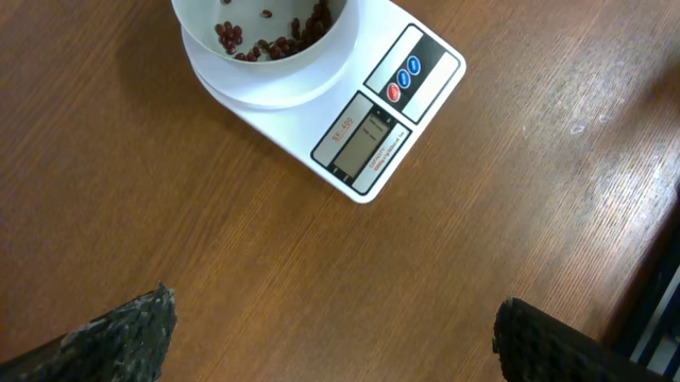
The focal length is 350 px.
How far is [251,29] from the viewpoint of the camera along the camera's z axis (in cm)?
26.3

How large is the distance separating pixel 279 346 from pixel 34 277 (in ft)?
0.70

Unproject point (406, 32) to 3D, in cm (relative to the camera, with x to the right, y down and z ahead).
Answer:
(5.5, -13.3, 28.5)

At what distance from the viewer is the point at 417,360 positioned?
0.911ft

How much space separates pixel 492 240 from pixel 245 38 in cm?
25.6

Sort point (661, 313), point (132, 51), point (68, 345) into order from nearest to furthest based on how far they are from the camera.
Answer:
point (68, 345)
point (661, 313)
point (132, 51)

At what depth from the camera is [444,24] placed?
30.9 cm

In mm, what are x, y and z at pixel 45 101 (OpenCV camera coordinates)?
(-263, -81, 304)

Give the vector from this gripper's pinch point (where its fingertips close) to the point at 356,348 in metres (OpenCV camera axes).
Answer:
(0.014, 0.094, 0.183)

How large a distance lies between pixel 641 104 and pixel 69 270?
513 millimetres

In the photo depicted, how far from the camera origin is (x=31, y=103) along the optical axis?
304 millimetres

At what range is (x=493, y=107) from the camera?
300 mm

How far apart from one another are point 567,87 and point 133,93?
0.39m

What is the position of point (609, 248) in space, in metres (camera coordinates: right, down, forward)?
(0.226, 0.048, 0.287)

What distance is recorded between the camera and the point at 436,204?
0.956 feet

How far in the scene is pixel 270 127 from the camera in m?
0.28

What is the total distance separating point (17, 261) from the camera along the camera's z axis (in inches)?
11.36

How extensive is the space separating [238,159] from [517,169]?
0.787 feet

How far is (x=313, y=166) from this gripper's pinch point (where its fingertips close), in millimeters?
188

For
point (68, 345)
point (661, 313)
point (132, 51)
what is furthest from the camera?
point (132, 51)

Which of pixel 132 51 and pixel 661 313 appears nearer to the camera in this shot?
pixel 661 313

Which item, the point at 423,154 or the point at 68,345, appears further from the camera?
the point at 423,154

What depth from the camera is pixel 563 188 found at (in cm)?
29.3

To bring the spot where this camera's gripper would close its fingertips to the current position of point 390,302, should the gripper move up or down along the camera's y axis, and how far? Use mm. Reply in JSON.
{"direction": "down", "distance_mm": 58}

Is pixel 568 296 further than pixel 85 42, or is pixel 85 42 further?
pixel 85 42

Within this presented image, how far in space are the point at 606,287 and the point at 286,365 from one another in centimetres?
27.2

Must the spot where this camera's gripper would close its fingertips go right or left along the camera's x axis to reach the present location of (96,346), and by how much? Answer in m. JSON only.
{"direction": "left", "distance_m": 0.046}
